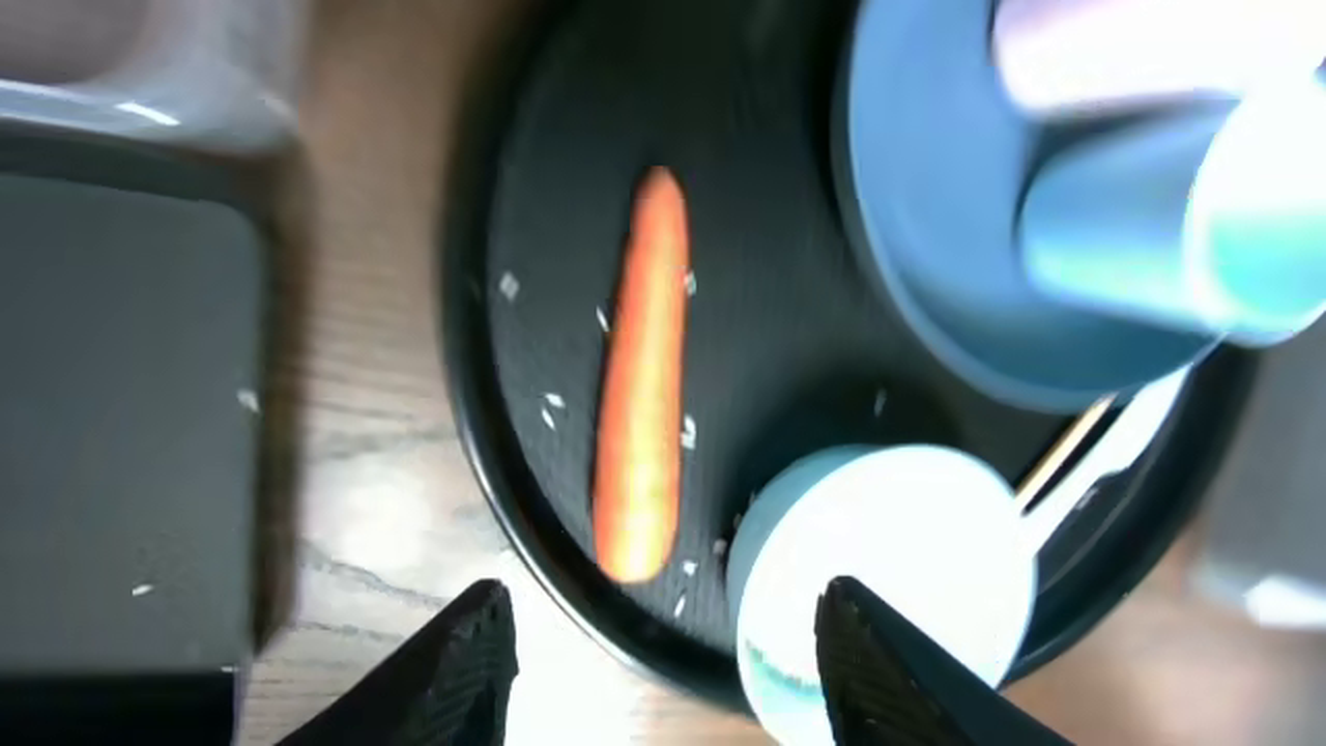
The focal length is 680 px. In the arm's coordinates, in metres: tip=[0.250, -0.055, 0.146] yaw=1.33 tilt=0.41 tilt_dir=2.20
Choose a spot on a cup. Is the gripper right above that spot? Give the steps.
Cup: pixel (1171, 237)
Spot straight below the gripper: (549, 406)
Offset right in the image ~ 0.178 m
Offset up in the image ~ 0.059 m
Image right, in the arm's axes = (cos(yaw), sin(yaw)) = (cos(1.33), sin(1.33)) = (0.238, 0.971)
Image up, in the arm's axes = (-sin(yaw), cos(yaw)) = (-0.971, 0.238)
Move = offset right * image right + offset up * image up = 0.178 * (0.238, 0.971) + 0.059 * (-0.971, 0.238) = (-0.015, 0.187) m
New position = tip + move = (0.250, -0.055) + (-0.015, 0.187) = (0.235, 0.132) m
Distance to move = sqrt((-0.015)**2 + 0.187**2) = 0.188 m
Lined up (within 0.02 m)? 0.188 >= 0.02, so no
